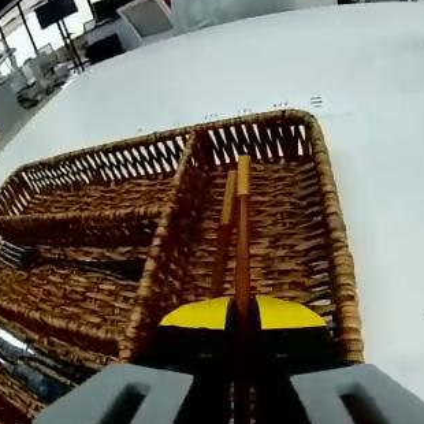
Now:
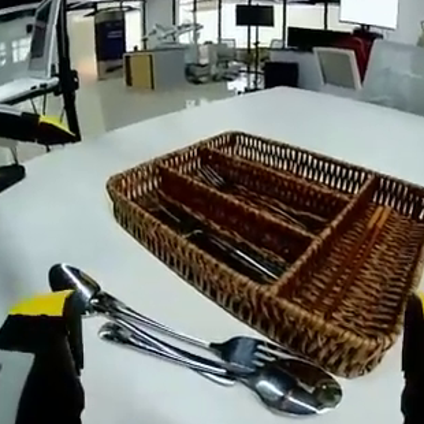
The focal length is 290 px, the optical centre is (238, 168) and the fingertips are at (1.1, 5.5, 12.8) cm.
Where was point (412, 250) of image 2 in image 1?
[314, 223]
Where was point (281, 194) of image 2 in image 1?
[88, 236]
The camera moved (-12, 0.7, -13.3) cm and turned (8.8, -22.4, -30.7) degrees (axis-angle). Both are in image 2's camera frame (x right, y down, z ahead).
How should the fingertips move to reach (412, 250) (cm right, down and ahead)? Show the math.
In image 1: (314, 223)
Lens distortion: too large to triangulate
Depth ~ 28.2 cm
Right of the camera ~ 20.0 cm
Down from the camera ~ 9.5 cm
Offset = (right, down, depth) - fingertips = (20.0, 9.5, 28.2) - (1.1, 5.5, 12.8) = (18.9, 4.0, 15.4) cm
Between the fingers? no
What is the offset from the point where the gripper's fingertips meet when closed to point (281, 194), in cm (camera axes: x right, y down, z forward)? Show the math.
In image 1: (88, 236)
Lens distortion: too large to triangulate
Depth ~ 37.9 cm
Right of the camera = (x - centre x) * depth / focal length = (281 - 238) * 37.9 / 290 = 5.6 cm
Down from the camera = (y - centre y) * depth / focal length = (194 - 168) * 37.9 / 290 = 3.4 cm
Offset = (right, down, depth) - fingertips = (5.6, 3.4, 37.9) - (1.1, 5.5, 12.8) = (4.5, -2.1, 25.1) cm
Between the fingers? no
